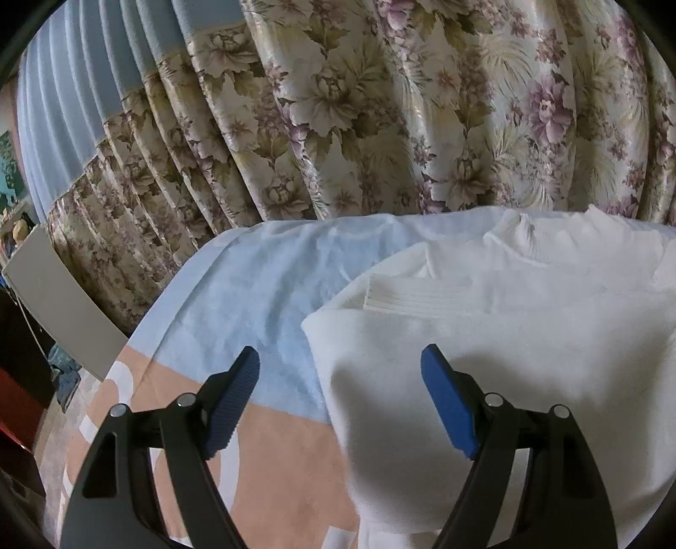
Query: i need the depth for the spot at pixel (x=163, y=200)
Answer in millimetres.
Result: 638 millimetres
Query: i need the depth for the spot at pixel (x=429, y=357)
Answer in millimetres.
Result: 108 millimetres
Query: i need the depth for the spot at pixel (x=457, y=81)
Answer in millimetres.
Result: 316 millimetres
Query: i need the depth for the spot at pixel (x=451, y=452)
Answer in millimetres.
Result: 104 millimetres
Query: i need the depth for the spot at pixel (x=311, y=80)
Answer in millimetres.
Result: 332 millimetres
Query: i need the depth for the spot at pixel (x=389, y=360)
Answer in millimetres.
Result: 152 millimetres
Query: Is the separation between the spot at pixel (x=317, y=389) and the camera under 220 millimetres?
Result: yes
